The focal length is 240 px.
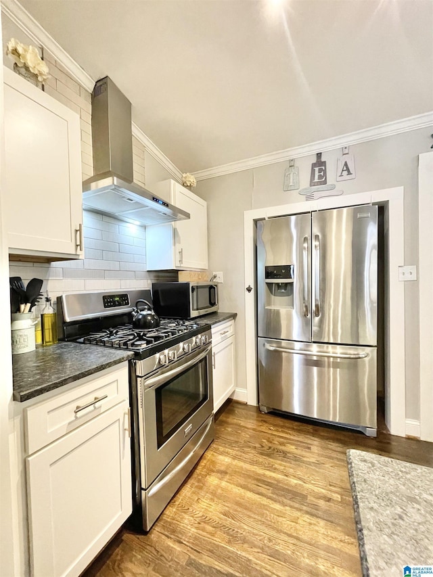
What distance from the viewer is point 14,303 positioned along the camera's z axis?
124cm

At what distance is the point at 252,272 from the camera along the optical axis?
254 centimetres

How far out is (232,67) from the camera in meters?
1.55

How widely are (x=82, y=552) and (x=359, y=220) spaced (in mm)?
2557

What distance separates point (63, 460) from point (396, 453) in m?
2.20

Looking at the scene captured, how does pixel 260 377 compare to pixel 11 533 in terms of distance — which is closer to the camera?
pixel 11 533

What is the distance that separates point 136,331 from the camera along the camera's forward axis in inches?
64.4

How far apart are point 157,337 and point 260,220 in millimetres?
1716

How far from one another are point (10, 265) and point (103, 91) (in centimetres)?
134

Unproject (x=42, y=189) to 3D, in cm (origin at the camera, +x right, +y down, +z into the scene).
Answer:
(-85, -48, 118)

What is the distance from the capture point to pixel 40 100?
1.17 m

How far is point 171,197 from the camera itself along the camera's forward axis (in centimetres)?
216

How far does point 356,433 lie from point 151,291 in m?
2.21

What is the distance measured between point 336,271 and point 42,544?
7.47ft

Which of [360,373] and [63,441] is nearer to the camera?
[63,441]

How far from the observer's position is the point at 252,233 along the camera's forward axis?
2.55 m

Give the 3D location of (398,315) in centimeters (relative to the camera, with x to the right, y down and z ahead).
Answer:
(151, 22, 200)

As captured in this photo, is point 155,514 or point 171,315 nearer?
point 155,514

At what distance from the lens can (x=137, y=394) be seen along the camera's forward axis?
1197mm

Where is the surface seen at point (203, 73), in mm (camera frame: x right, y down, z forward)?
(-87, -1424, 1592)

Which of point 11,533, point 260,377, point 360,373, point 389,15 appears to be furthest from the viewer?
point 260,377

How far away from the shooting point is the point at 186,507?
4.55ft

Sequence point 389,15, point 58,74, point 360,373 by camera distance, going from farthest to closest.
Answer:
point 360,373
point 58,74
point 389,15
